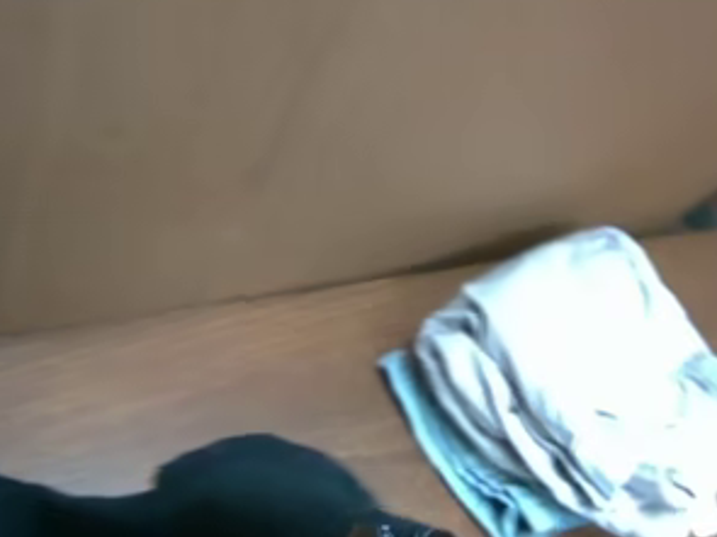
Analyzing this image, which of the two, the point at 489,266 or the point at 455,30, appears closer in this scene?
the point at 455,30

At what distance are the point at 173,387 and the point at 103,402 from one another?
0.052m

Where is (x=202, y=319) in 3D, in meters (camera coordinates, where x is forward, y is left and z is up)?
(0.650, 0.125, -0.042)

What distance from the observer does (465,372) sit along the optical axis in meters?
0.610

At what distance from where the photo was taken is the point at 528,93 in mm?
550

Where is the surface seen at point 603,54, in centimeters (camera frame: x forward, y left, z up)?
(54.2, -17.1, 14.8)

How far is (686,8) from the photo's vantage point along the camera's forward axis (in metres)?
0.526

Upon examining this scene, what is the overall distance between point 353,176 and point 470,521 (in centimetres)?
29.2

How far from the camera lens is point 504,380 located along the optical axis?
61.4 centimetres

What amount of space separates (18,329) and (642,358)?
0.512 m

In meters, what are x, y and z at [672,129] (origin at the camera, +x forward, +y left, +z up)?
(0.708, -0.287, 0.126)

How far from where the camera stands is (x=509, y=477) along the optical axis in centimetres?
61.3

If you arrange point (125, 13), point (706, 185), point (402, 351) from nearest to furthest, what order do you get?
point (125, 13), point (402, 351), point (706, 185)

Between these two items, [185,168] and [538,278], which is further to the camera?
[538,278]

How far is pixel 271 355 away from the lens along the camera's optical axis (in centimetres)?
65.2

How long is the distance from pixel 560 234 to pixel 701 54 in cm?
28.5

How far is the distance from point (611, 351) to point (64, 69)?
503mm

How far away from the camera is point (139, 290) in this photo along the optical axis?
593 mm

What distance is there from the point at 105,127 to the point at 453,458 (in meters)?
0.378

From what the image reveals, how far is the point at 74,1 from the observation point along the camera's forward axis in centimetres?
33.7

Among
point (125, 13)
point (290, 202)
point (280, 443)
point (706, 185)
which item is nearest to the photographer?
point (125, 13)

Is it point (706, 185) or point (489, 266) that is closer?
point (489, 266)

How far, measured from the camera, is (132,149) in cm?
44.1
